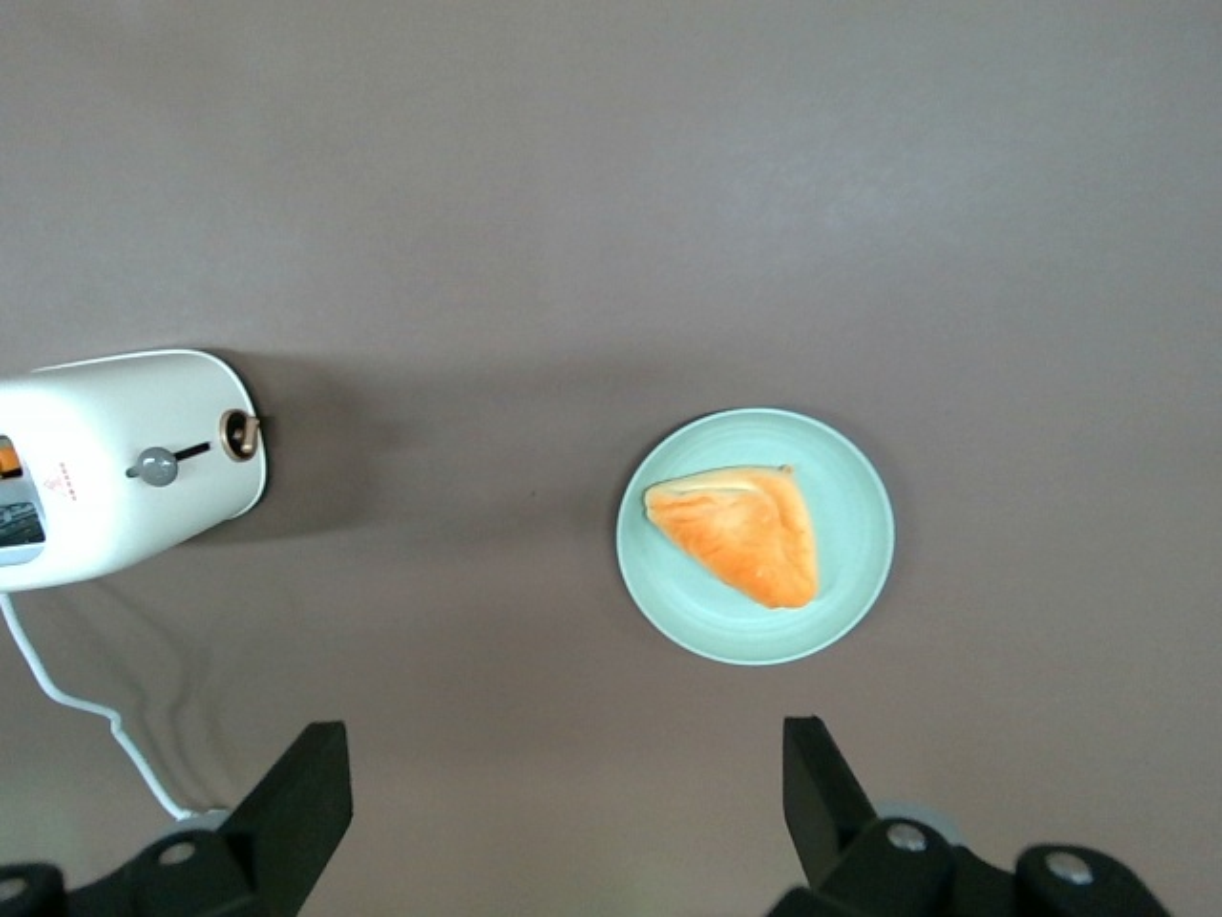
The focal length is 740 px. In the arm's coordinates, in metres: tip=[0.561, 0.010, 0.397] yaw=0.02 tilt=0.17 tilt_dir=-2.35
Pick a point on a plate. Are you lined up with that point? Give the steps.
Plate: pixel (707, 616)
Spot straight below the gripper: (675, 398)
Offset right in the image ≈ 0.025 m
Offset up in the image ≈ -0.168 m
Image right, in the arm's axes = (cos(yaw), sin(yaw)) = (cos(0.02), sin(0.02)) = (1.000, 0.020)
Image up, in the arm's axes = (-sin(yaw), cos(yaw)) = (-0.020, 1.000)
Move = offset right × image right + offset up × image up = 0.025 × (1.000, 0.020) + (-0.168) × (-0.020, 1.000) = (0.028, -0.168) m
Goal = tip + move = (0.561, 0.010) + (0.028, -0.168) = (0.589, -0.158) m
Distance to move = √(0.028² + (-0.168)²) = 0.170 m
Lined up (within 0.02 m)? 0.170 ≥ 0.02, so no
